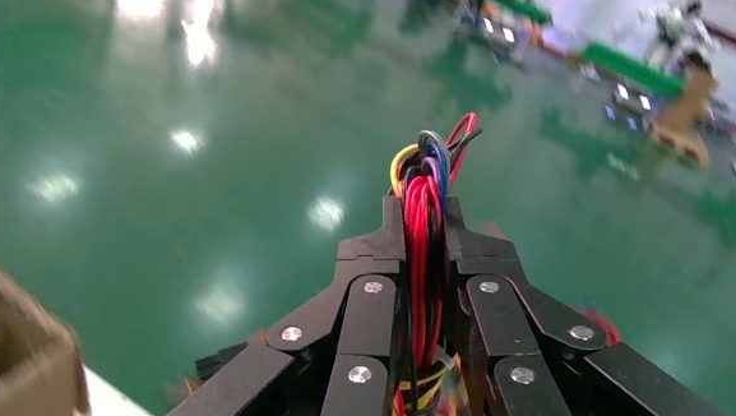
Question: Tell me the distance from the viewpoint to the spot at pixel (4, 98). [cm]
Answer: 224.8 centimeters

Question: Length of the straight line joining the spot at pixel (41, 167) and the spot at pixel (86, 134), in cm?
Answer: 27.6 centimeters

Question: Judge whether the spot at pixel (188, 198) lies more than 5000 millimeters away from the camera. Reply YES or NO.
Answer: NO

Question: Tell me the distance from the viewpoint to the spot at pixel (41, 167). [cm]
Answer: 196.2 centimeters

